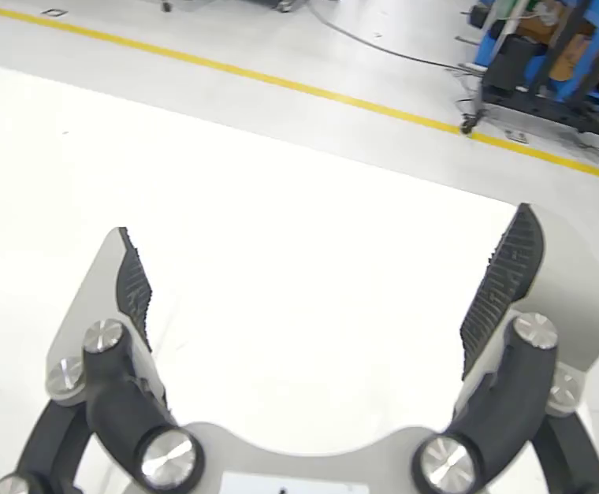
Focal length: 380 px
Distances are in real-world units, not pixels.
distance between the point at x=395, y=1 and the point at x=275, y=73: 7 feet.
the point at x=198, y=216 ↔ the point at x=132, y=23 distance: 8 feet.
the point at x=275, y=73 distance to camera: 7 feet.
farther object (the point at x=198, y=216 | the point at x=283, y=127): The point at x=283, y=127.
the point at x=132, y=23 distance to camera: 7 feet.
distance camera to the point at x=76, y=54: 6 feet.
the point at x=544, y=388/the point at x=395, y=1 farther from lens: The point at x=395, y=1.
